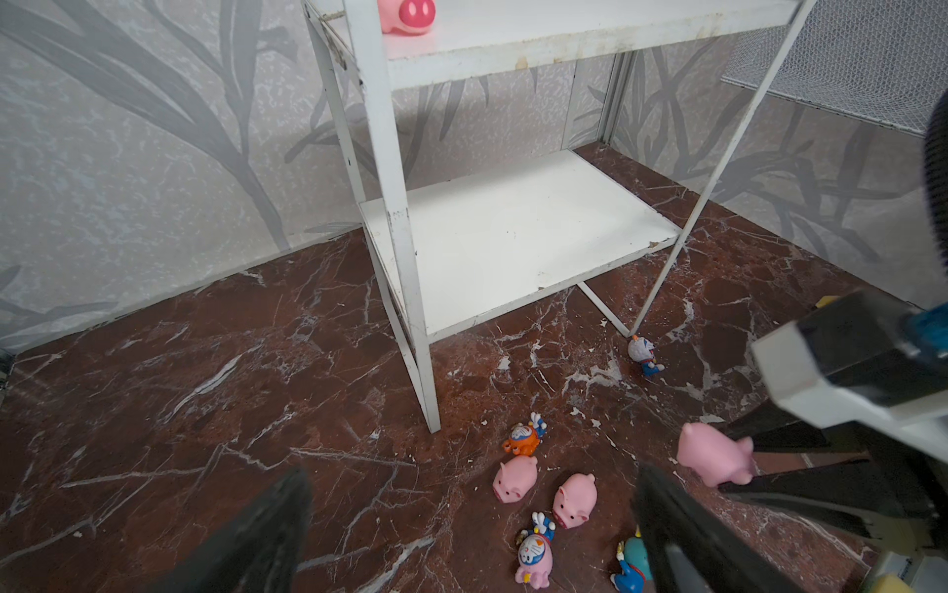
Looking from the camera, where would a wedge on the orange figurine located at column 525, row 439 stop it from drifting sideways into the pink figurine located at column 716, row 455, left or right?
right
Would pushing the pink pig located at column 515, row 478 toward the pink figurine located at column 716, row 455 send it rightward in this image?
yes
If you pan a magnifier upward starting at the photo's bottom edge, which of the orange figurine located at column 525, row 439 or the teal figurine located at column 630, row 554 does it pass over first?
the teal figurine
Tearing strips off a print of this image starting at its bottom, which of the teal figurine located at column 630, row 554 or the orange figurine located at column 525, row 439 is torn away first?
the teal figurine
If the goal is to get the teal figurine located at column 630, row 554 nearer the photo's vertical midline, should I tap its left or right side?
right
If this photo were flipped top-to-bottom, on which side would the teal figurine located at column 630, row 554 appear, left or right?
right
